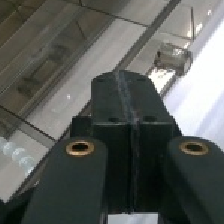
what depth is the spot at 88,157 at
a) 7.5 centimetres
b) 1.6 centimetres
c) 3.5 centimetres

a) 7.5 centimetres

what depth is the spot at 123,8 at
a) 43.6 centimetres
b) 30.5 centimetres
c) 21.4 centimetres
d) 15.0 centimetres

c) 21.4 centimetres

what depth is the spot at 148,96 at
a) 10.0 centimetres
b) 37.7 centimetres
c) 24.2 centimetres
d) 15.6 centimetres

a) 10.0 centimetres

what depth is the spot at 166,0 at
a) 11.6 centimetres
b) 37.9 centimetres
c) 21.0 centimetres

c) 21.0 centimetres

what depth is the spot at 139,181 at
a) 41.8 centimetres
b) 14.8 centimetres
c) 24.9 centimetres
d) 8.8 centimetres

d) 8.8 centimetres

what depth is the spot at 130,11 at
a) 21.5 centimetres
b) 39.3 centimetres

a) 21.5 centimetres

